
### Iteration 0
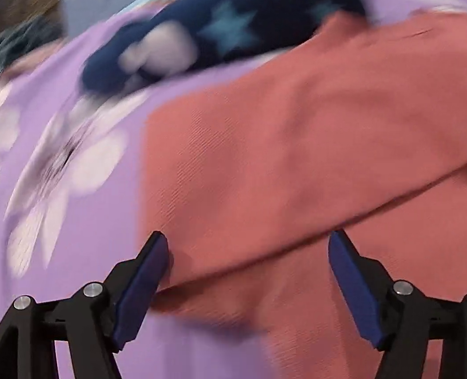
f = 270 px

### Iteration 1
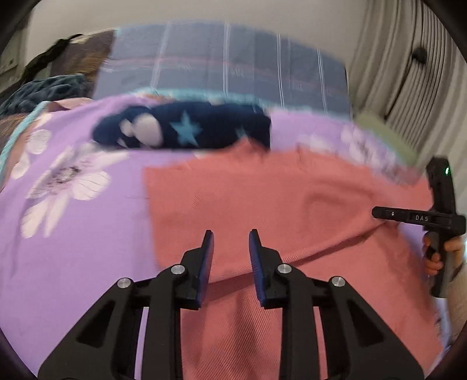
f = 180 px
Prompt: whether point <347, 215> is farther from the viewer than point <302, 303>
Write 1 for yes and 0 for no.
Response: 1

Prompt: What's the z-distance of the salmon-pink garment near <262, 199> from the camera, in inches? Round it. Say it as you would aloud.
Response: nine inches

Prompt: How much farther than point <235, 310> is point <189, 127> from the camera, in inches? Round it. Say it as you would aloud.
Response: six inches

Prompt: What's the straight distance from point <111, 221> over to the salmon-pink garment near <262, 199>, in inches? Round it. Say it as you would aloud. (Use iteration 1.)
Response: seven inches

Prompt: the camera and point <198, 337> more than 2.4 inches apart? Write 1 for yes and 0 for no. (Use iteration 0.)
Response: 1

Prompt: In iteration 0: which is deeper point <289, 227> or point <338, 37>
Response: point <338, 37>

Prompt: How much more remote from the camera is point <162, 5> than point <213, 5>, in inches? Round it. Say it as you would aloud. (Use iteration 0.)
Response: nine inches

